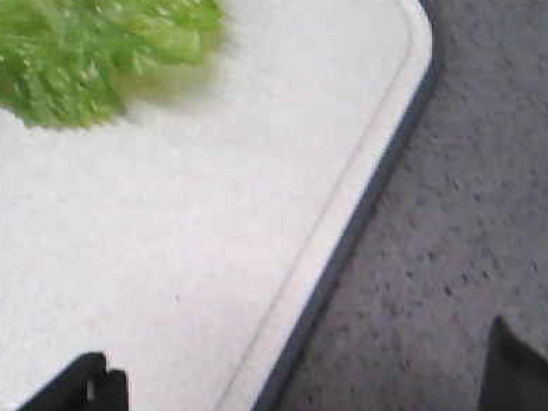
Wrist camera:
Lining the jaws up with the lettuce requires a translation of 9cm to the left and 5cm up.
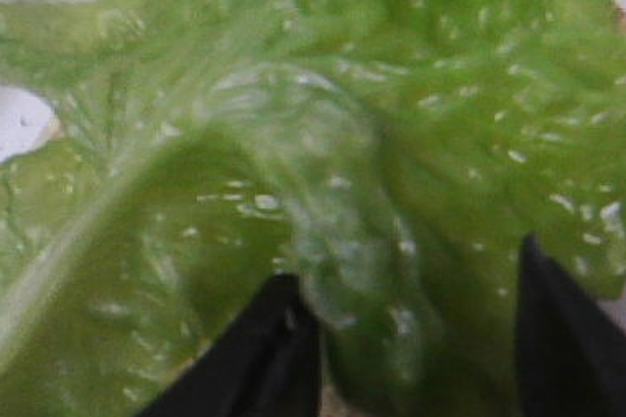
Lining the jaws up with the lettuce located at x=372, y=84 requires a translation of 1cm to the left and 3cm up.
